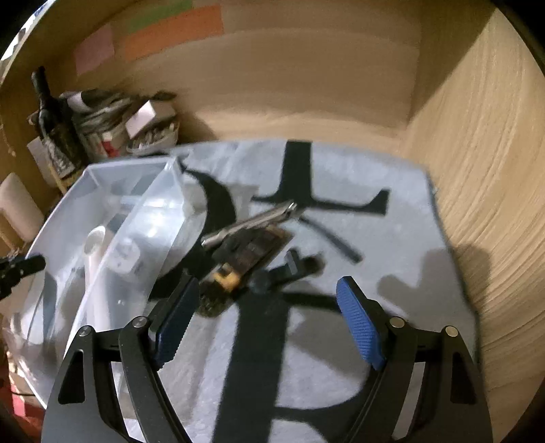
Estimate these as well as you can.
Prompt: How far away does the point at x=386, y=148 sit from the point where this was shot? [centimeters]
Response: 33.0

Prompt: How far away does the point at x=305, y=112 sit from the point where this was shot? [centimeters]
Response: 32.0

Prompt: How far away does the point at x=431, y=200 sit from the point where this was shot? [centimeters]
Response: 21.3

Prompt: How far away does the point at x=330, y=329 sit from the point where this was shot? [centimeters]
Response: 14.9

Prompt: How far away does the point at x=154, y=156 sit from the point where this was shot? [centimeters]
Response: 31.3

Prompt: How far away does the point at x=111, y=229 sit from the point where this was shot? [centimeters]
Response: 23.0

